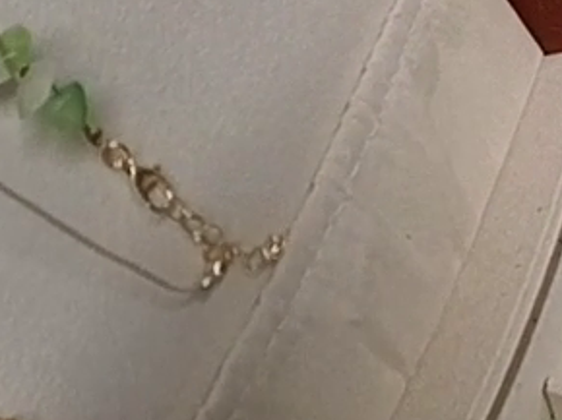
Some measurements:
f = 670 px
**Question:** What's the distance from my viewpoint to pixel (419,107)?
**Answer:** 14.0 centimetres.

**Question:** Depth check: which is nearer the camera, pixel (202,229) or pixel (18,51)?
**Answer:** Pixel (18,51).

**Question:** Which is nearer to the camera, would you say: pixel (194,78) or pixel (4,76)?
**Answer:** Pixel (4,76).

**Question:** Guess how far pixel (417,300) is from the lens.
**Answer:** 14.1 centimetres.

